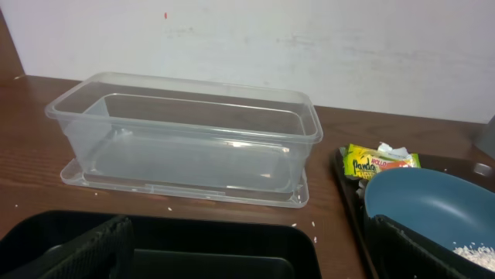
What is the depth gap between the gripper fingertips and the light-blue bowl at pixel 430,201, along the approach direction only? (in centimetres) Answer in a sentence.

The light-blue bowl at pixel 430,201 lies ahead of the gripper tips, along the gripper axis, by 19.6 cm.

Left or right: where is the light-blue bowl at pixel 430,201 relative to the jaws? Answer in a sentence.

Aligning the TCP with the light-blue bowl at pixel 430,201 requires a shift to the right.

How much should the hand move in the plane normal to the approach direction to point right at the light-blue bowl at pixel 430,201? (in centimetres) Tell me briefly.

Move 24.6 cm to the right and 15.0 cm down.

